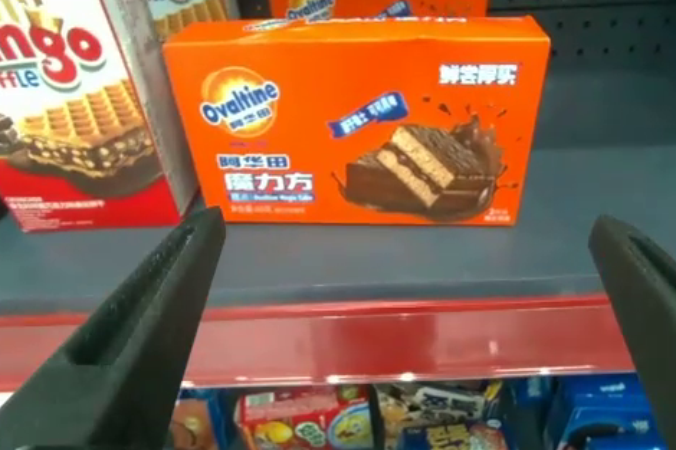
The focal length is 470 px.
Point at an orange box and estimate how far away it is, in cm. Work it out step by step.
Position in the image: (358, 118)
Endpoints: (183, 121), (534, 121)
Size in the image = 534 - 183 = 351 px
Actual size ≈ 16.2 cm
Depth = focal length * actual size / size in the image = 470 * 16.2 / 351 = 21.7 cm
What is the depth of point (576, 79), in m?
0.41
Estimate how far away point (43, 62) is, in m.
0.20
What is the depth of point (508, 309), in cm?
20.8
